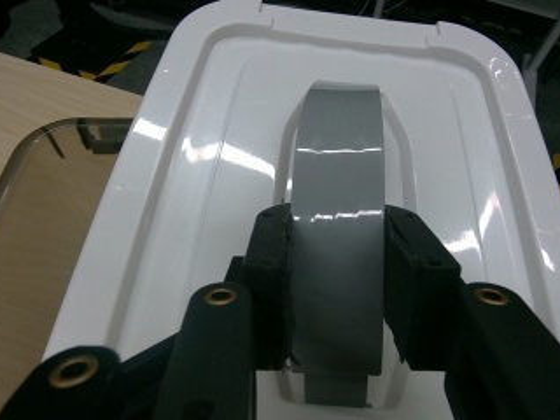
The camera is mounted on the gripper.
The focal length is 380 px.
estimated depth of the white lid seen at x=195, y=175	5.6 inches.
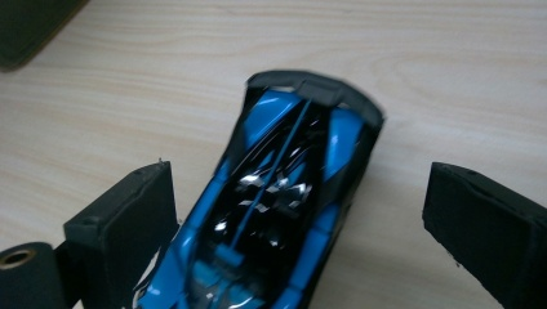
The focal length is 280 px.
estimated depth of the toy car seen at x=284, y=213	3.9 inches.
